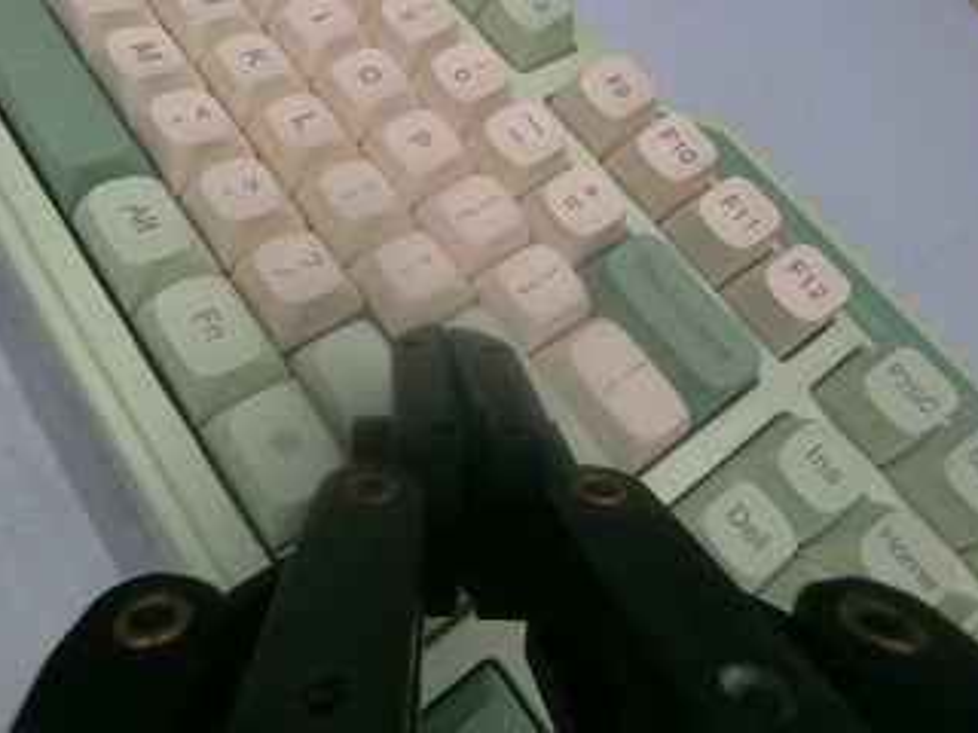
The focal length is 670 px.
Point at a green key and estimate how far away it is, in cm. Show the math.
Position in the image: (649, 294)
Endpoints: (608, 254), (736, 393)
Apparent span = √((736 − 608)² + (393 − 254)²) = 189 px
Actual span ≈ 3.4 cm
Distance from the camera = focal length × actual span ÷ apparent span = 670 × 3.4 ÷ 189 = 12.1 cm
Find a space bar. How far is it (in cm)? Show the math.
Position in the image: (77, 142)
Endpoints: (1, 112), (82, 64)
Apparent span = √((82 − 1)² + (112 − 64)²) = 94 px
Actual span ≈ 1.8 cm
Distance from the camera = focal length × actual span ÷ apparent span = 670 × 1.8 ÷ 94 = 12.8 cm
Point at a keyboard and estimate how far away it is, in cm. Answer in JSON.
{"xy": [279, 181], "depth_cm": 12.8}
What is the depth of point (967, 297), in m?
0.20
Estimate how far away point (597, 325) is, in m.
0.12
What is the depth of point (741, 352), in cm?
12.1
